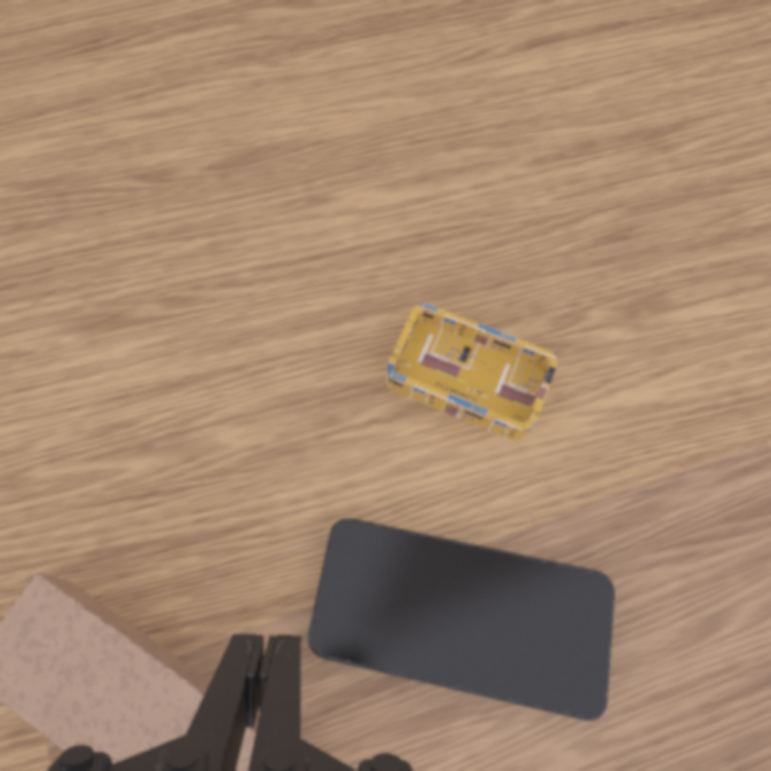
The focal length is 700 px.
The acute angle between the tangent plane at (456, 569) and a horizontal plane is 0 degrees.
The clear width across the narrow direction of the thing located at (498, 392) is 4.6 cm.
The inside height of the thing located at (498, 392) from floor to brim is 1.6 cm.
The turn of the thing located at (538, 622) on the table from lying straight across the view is 11 degrees.
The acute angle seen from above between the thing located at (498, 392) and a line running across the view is 23 degrees.
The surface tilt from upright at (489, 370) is 90 degrees.
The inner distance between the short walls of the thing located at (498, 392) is 8.4 cm.
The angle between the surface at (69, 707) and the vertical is 90 degrees.
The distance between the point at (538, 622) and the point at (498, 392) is 13.4 cm.
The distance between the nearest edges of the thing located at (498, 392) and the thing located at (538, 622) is 6.7 cm.
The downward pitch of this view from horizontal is 69 degrees.
